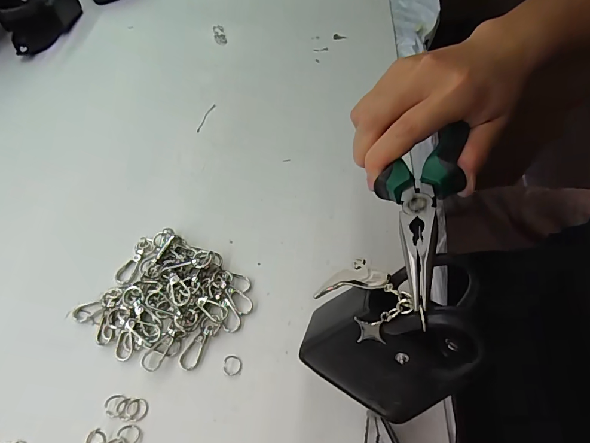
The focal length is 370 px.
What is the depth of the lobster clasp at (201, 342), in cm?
25.5
